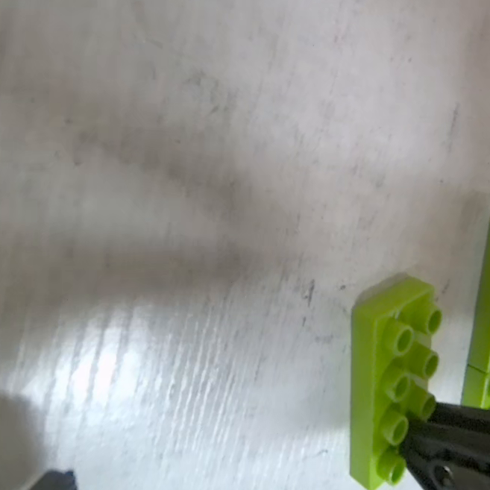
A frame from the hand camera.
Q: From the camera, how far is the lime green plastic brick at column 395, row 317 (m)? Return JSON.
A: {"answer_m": 0.158}
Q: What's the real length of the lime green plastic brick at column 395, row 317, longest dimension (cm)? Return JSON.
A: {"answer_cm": 6.3}
